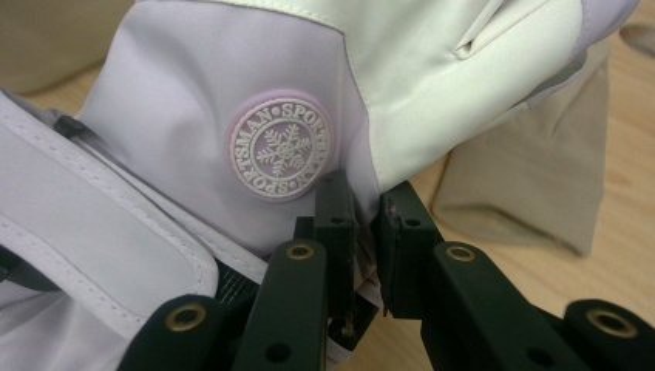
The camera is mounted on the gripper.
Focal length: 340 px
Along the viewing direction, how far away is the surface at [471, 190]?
19.0 cm
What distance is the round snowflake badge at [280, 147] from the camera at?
8.9 cm
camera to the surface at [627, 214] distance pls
19.5 cm
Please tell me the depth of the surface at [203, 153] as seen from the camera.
8.8 cm
